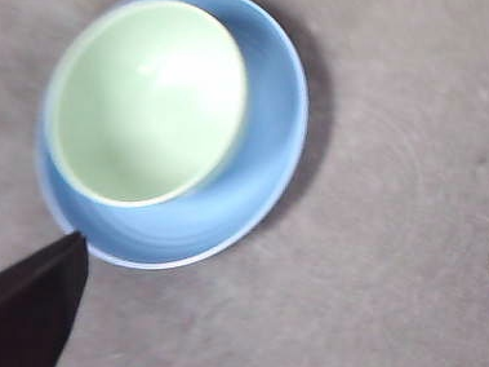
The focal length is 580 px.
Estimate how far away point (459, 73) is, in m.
0.38
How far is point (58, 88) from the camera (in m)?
0.38
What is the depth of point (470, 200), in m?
0.35
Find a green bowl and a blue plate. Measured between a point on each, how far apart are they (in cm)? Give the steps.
Green bowl: at (149, 88), depth ≈ 41.4 cm
Blue plate: at (174, 233), depth ≈ 38.3 cm
Gap in the image plane ≈ 9.9 cm
Depth gap = 41.4 − 38.3 = 3.1 cm
Straight-line distance = √(gap in the image plane² + depth gap²) = √(9.9² + 3.1²) = 10.4 cm
